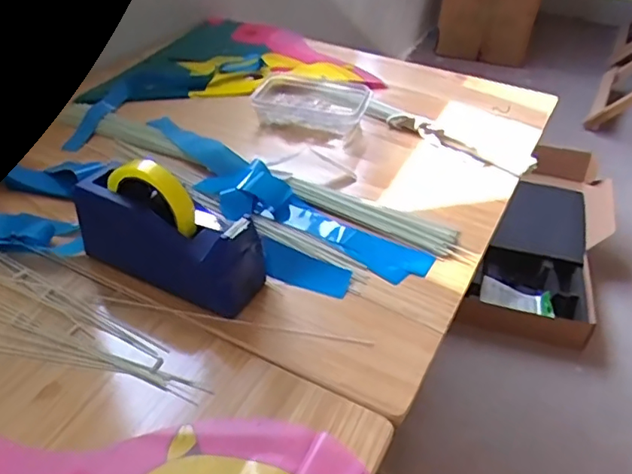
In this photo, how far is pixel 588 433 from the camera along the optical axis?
1066 millimetres

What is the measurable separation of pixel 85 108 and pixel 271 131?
30.3 cm

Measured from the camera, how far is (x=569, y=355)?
1.188 meters

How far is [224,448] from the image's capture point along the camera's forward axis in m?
0.466

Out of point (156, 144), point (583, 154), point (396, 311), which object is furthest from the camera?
point (583, 154)

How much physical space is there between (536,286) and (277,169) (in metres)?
0.856

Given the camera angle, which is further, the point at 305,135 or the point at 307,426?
the point at 305,135

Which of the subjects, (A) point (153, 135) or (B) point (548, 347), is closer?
(A) point (153, 135)

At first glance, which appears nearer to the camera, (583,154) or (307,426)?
(307,426)

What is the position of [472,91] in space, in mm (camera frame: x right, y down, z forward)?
(279, -260, 996)

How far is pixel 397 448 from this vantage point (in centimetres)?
98.2

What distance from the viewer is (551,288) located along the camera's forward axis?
1.330 metres

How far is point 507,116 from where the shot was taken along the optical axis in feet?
3.072

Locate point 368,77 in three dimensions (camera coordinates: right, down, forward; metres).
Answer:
(0.099, -0.301, 1.054)

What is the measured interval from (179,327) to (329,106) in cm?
49.3

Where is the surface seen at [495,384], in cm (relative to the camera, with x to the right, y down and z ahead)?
(35.9, 29.5, 111.4)

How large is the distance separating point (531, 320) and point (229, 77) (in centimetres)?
78.3

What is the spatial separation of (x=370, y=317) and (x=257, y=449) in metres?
0.183

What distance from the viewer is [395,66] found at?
1.091 m

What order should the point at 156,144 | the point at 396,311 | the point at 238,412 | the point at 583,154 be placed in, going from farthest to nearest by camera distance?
the point at 583,154 → the point at 156,144 → the point at 396,311 → the point at 238,412

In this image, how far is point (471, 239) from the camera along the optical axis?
684 millimetres

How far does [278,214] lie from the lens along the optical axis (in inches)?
29.34

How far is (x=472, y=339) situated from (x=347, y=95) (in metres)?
0.582
